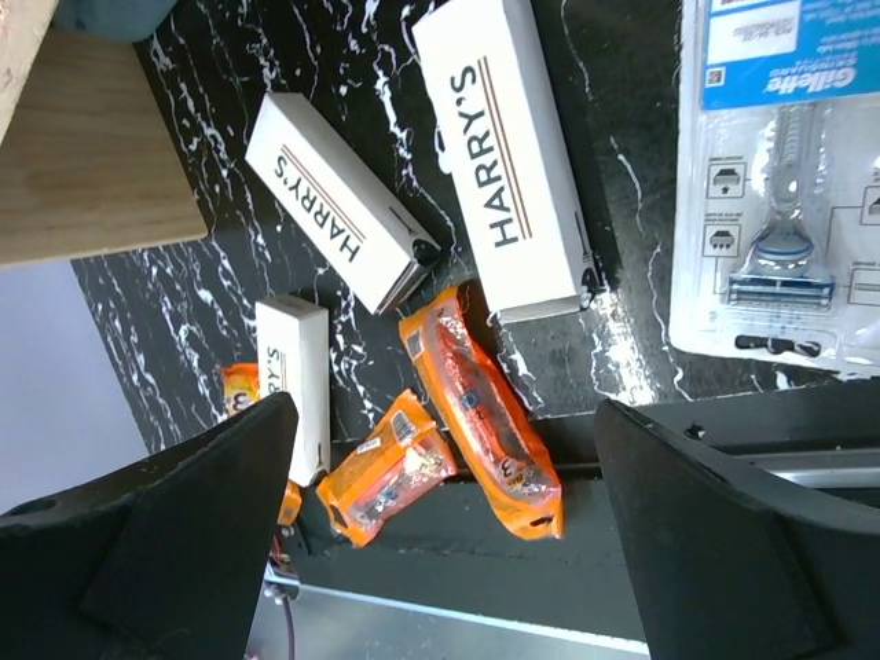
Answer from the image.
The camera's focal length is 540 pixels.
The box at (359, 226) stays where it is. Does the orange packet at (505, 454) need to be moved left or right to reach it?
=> left
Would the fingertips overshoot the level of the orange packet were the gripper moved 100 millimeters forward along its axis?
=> yes
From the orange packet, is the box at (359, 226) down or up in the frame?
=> up
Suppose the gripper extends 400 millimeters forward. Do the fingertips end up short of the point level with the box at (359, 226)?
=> no
